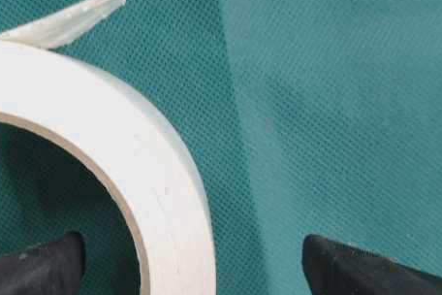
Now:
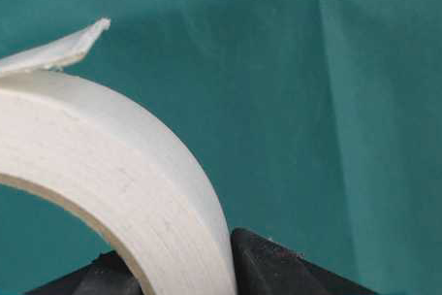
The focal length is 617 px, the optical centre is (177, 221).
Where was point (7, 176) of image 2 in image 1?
moved
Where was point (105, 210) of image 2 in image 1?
moved
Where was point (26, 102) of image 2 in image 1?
moved
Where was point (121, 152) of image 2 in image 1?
moved
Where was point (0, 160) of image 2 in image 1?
moved
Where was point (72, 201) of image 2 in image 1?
moved
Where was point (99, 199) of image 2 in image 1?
moved
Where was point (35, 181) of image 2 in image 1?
moved
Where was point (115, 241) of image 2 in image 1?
moved
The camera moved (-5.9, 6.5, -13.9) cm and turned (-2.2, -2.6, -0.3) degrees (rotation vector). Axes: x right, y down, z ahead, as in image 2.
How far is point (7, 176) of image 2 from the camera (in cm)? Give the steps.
In image 1: it moved, so can't triangulate
Depth by eye ≈ 11.0 cm
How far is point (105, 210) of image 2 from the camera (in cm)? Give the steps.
In image 1: it moved, so can't triangulate
Depth by eye ≈ 11.1 cm
